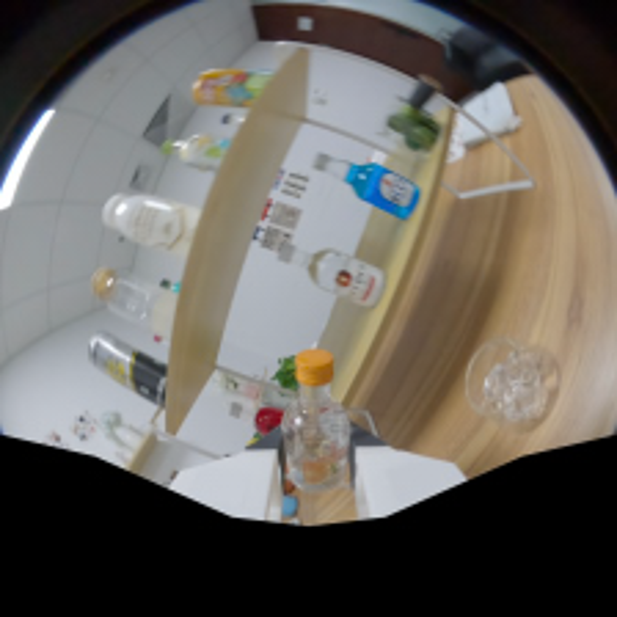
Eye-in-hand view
**Question:** Can you tell how far the spot at (442, 420) is from the camera? No need to be exact.
**Answer:** 256 mm

**Question:** How far does the spot at (185, 409) lie from the point of view of this shot? No need to be exact.
**Answer:** 274 mm

**Question:** From where this photo was taken, how far away is the little bottle at (318, 439)? No need to be exact.
**Answer:** 97 mm

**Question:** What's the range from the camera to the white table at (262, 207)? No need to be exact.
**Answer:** white table not visible

